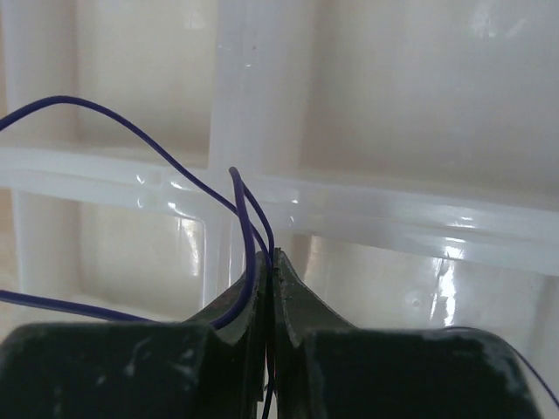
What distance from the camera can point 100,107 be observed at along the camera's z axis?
0.756 ft

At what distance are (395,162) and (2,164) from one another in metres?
0.245

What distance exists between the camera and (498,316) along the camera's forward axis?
0.189 m

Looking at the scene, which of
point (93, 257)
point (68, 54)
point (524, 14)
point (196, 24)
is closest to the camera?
point (524, 14)

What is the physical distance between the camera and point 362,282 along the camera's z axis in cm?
20.6

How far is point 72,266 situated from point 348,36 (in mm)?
256

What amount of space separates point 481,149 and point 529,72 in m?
0.042

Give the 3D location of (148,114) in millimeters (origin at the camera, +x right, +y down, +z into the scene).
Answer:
(-87, -65, 227)

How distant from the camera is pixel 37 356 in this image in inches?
1.25

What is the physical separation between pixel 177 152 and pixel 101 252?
0.339ft

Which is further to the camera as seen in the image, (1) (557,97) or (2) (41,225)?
(2) (41,225)

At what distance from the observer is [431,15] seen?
17.3 centimetres

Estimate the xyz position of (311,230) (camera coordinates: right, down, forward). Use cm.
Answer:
(1.7, 0.9, 18.0)

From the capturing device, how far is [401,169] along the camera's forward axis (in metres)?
0.191

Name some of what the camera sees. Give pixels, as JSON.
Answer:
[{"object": "clear glossy tray", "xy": [349, 218]}]

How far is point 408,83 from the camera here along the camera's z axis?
182mm

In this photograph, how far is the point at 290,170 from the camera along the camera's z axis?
20.5 cm

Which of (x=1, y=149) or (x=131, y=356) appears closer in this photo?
(x=131, y=356)
